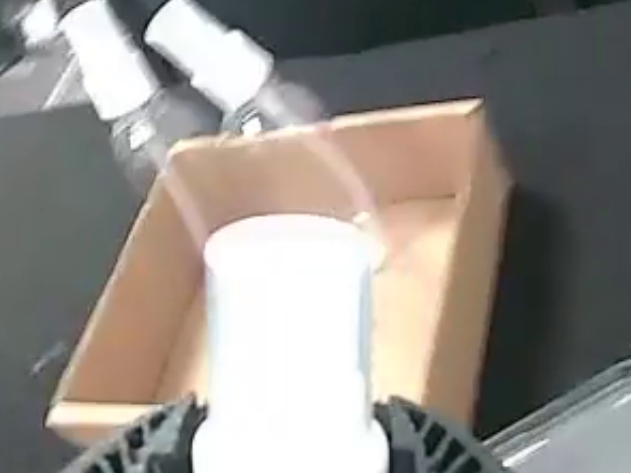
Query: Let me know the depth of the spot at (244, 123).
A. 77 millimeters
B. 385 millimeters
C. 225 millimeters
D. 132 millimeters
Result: B.
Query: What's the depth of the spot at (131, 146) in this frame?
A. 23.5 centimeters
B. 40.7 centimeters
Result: B.
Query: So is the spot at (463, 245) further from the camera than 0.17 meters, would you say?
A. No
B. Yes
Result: B.
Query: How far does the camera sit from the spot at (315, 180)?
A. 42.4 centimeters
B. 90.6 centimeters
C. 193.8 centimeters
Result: A.
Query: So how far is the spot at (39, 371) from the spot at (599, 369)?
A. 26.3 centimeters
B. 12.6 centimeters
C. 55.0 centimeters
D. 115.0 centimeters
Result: A.
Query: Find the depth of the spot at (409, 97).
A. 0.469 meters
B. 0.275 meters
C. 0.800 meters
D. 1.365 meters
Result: A.
